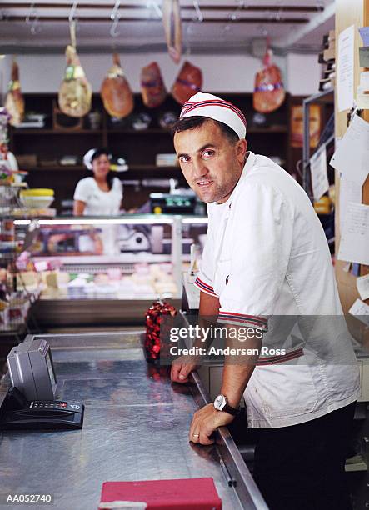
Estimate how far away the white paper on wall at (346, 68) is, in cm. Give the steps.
Endpoints: (345, 28), (344, 110)
Actual span ≈ 36.2 cm
Apparent span = √((345 − 344)² + (110 − 28)²) = 82 px
Focal length ≈ 670 px
Depth = focal length × actual span ÷ apparent span = 670 × 36.2 ÷ 82 = 295.8 cm
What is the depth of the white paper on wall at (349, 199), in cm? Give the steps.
Endpoints: (342, 175), (341, 230)
Actual span ≈ 23.7 cm
Apparent span = √((342 − 341)² + (230 − 175)²) = 55 px
Depth = focal length × actual span ÷ apparent span = 670 × 23.7 ÷ 55 = 288.7 cm
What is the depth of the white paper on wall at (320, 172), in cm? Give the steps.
Endpoints: (323, 144), (315, 200)
Actual span ≈ 31.8 cm
Apparent span = √((323 − 315)² + (200 − 144)²) = 57 px
Depth = focal length × actual span ÷ apparent span = 670 × 31.8 ÷ 57 = 373.8 cm
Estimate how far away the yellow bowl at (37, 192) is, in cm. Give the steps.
Endpoints: (20, 192), (54, 192)
Actual span ≈ 27.4 cm
Apparent span = 54 − 20 = 34 px
Depth = focal length × actual span ÷ apparent span = 670 × 27.4 ÷ 34 = 539.9 cm
